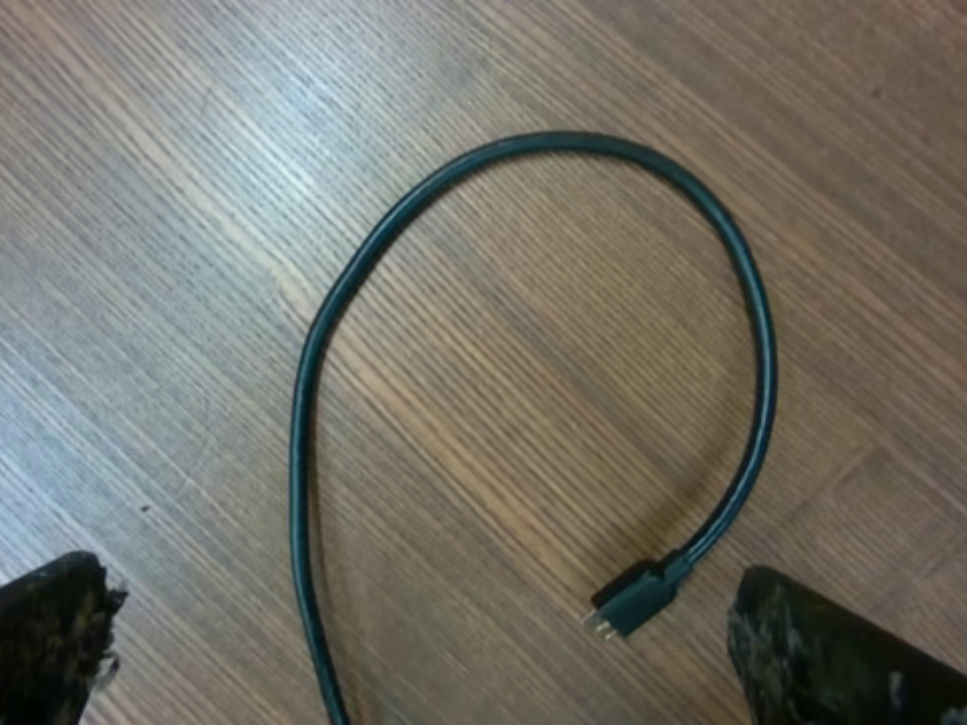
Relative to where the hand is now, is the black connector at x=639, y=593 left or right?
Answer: Right
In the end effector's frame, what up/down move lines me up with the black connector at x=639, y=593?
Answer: Down 71 mm
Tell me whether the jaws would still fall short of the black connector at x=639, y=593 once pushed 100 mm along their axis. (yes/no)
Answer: No
